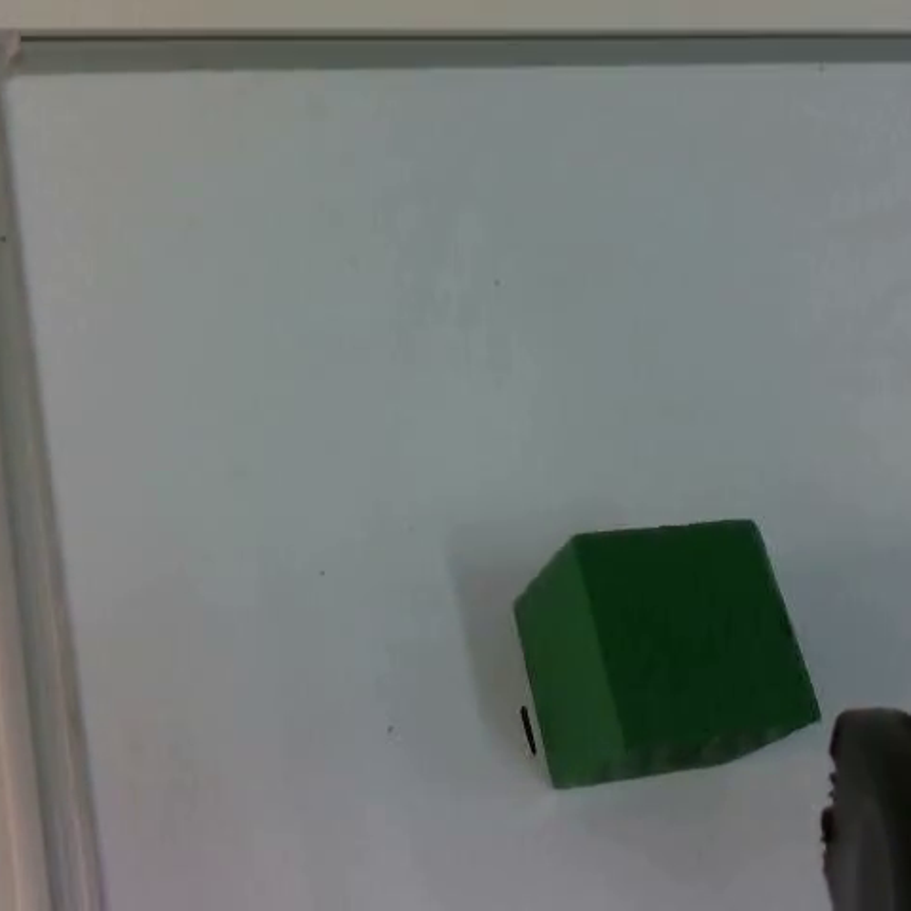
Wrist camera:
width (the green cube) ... 0.070 m.
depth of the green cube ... 0.267 m.
